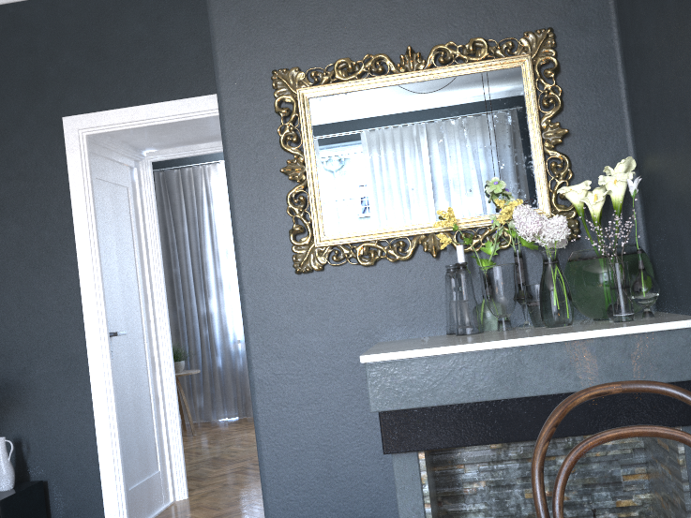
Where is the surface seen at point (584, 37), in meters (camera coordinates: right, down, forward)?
(0.86, -0.80, 3.00)

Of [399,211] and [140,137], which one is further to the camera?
[140,137]

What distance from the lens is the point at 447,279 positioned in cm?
297

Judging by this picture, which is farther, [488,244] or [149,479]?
[149,479]

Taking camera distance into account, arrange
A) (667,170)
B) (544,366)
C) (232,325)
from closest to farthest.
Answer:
(544,366) → (667,170) → (232,325)

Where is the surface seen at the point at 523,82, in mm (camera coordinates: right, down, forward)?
(643, -636, 3004)

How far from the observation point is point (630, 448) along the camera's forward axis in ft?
9.50

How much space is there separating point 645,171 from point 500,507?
4.20 ft

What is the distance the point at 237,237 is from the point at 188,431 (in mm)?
5660

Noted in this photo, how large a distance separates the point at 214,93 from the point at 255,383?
185 centimetres

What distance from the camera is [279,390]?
3.11m

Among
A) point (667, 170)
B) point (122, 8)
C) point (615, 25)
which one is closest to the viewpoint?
point (667, 170)

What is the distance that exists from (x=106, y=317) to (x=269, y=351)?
1621 mm

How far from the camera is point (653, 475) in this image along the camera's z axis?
2.78 metres

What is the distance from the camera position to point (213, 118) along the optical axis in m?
4.65

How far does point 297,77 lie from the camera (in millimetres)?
3111

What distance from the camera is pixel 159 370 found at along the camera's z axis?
17.2ft

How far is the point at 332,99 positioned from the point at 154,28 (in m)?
1.75

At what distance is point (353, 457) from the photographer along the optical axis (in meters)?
3.07

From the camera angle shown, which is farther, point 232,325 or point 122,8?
point 232,325

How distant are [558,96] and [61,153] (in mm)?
2722

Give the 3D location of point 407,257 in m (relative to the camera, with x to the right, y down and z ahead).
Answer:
(0.23, -0.01, 3.03)

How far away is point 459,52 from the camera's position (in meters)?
3.02
